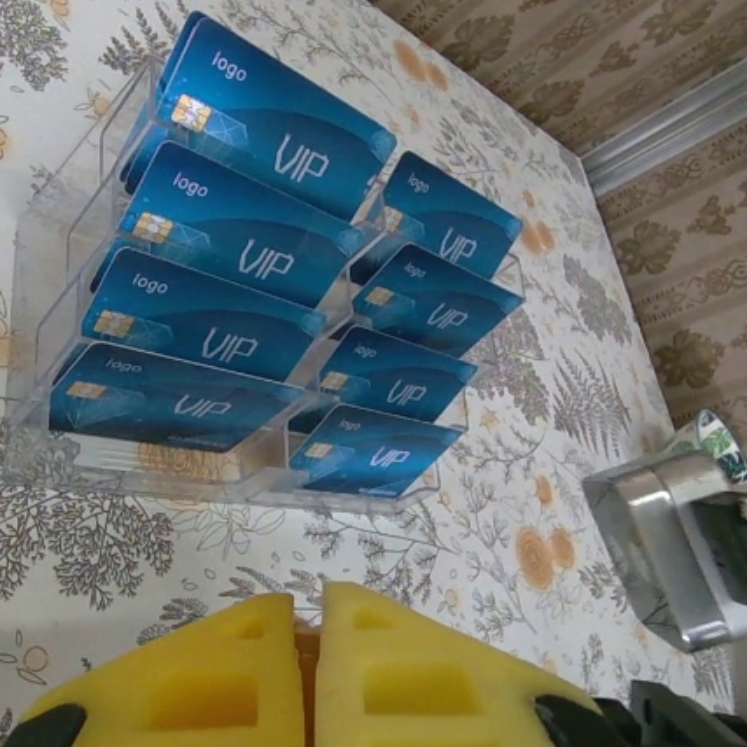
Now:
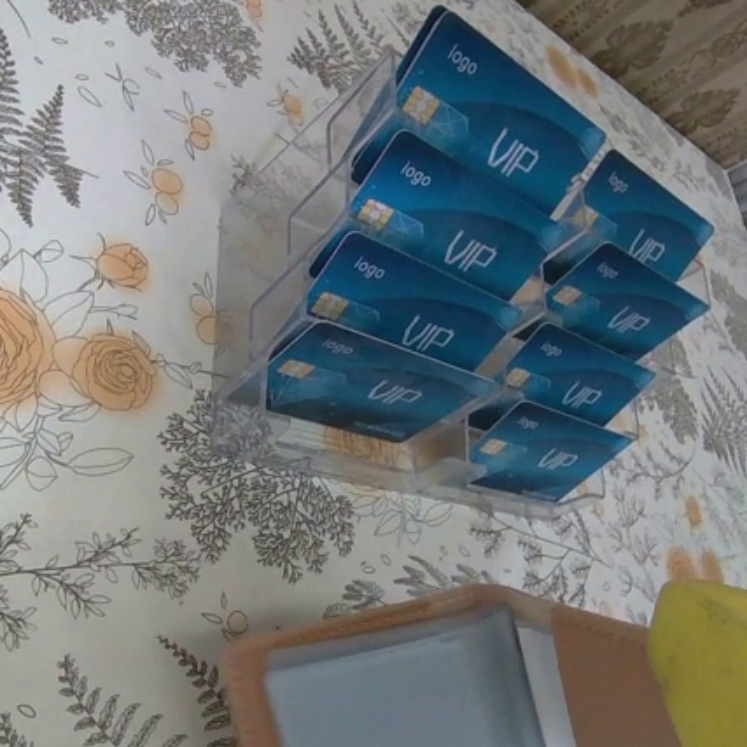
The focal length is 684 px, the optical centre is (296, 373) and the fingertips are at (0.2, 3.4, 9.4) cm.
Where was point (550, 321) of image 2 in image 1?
[358, 324]
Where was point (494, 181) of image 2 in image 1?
[280, 188]
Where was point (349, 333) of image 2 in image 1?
[131, 352]
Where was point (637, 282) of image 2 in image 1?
[448, 280]
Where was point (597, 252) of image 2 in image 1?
[400, 253]
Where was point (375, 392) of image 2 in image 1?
[180, 407]
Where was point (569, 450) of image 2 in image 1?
[399, 447]
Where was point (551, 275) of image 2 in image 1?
[361, 277]
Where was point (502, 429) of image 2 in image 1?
[324, 433]
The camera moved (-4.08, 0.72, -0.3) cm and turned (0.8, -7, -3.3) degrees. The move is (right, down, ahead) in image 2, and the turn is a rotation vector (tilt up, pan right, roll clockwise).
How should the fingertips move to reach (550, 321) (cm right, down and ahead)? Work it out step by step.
Match in image 1: (358, 324)
Lens distortion: small
With the camera's turn undone = (358, 324) rotated by (-0.8, 7, 3.3) degrees = (446, 339)
Disparity in x = 446 - 550 = -104 px
Pixels from centre = 446 - 296 = 150 px
Depth = (focal length * move right - pixels from centre * move ahead) / disparity = (684 * (-4.08) - 150 * (-0.3)) / (-104) = (-2790.72 - (-45)) / (-104) = -2745.72 / (-104) = 26.4 cm
Right of the camera = (x - centre x) * depth / focal length = (550 - 296) * 26.4 / 684 = 9.8 cm
Down from the camera = (y - centre y) * depth / focal length = (321 - 373) * 26.4 / 684 = -2.0 cm
From the fingertips = (right, down, depth) - fingertips = (9.8, -2.0, 26.4) - (0.2, 3.4, 9.4) = (9.6, -5.4, 17.0) cm
Between the fingers? no
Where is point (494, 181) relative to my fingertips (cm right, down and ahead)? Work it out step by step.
Match in image 1: (280, 188)
Lens distortion: small
With the camera's turn undone = (280, 188) rotated by (-0.8, 7, 3.3) degrees = (374, 199)
Disparity in x = 374 - 494 = -120 px
Pixels from centre = 374 - 296 = 78 px
Depth = (focal length * move right - pixels from centre * move ahead) / disparity = (684 * (-4.08) - 78 * (-0.3)) / (-120) = (-2790.72 - (-23.4)) / (-120) = -2767.32 / (-120) = 23.1 cm
Right of the camera = (x - centre x) * depth / focal length = (494 - 296) * 23.1 / 684 = 6.7 cm
Down from the camera = (y - centre y) * depth / focal length = (181 - 373) * 23.1 / 684 = -6.5 cm
From the fingertips = (right, down, depth) - fingertips = (6.7, -6.5, 23.1) - (0.2, 3.4, 9.4) = (6.5, -9.9, 13.7) cm
Between the fingers? no
